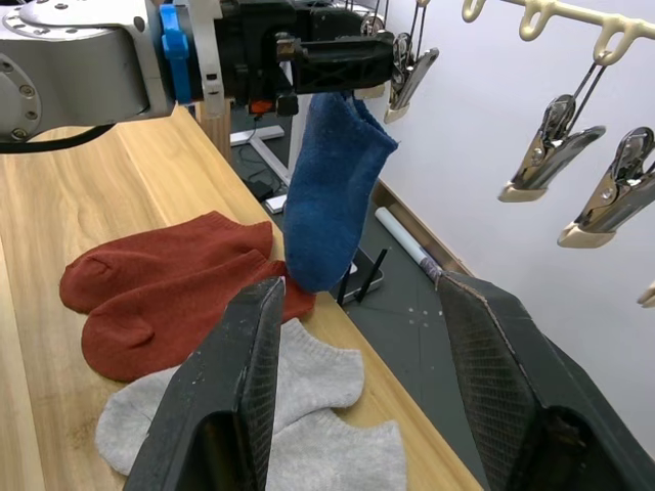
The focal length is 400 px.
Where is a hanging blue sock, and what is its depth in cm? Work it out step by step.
Pixel: (334, 194)
Edge pixels: (290, 183), (369, 203)
Size in the image = sqrt((369 - 290)**2 + (203 - 183)**2) = 81 px
True size ~ 6.8 cm
Depth = focal length * true size / size in the image = 400 * 6.8 / 81 = 33.6 cm
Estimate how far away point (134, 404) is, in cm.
29.0
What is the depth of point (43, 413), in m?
0.285
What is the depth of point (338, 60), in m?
0.206
